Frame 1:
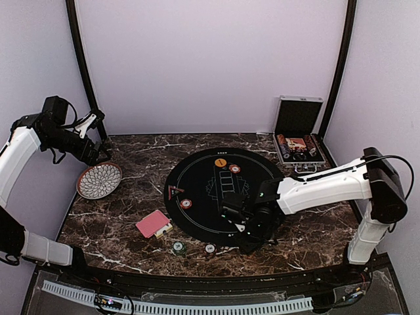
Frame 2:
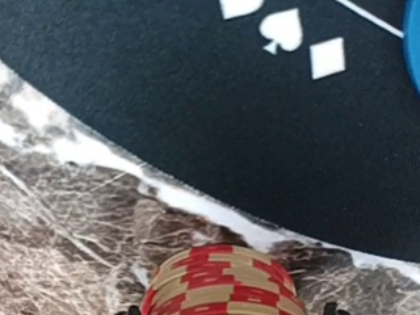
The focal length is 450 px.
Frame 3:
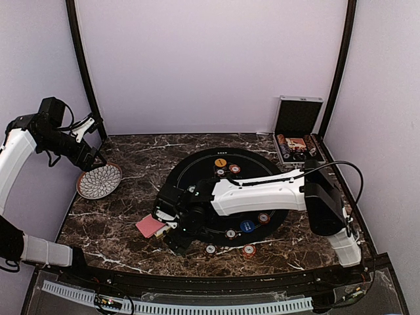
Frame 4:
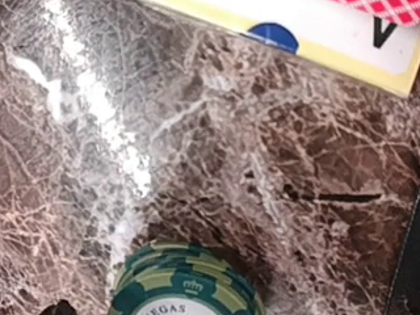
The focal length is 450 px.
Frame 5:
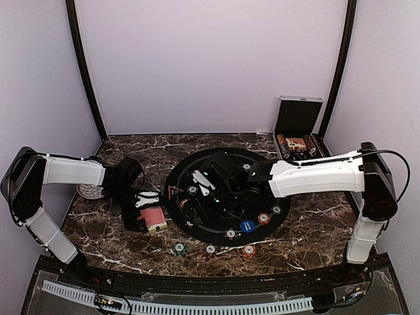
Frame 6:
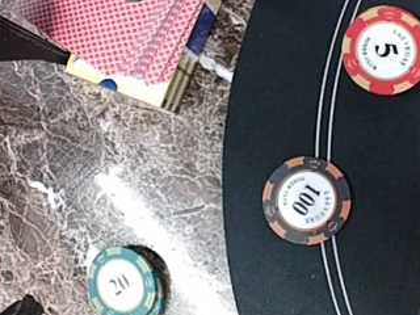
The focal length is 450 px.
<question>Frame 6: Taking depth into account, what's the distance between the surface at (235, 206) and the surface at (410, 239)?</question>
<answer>Looks like 82mm.</answer>
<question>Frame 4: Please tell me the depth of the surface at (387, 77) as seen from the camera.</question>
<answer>It's 90mm away.</answer>
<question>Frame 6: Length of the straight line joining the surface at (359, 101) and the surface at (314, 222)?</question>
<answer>Just about 58mm.</answer>
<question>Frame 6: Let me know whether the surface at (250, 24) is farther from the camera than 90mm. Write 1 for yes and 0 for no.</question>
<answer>1</answer>
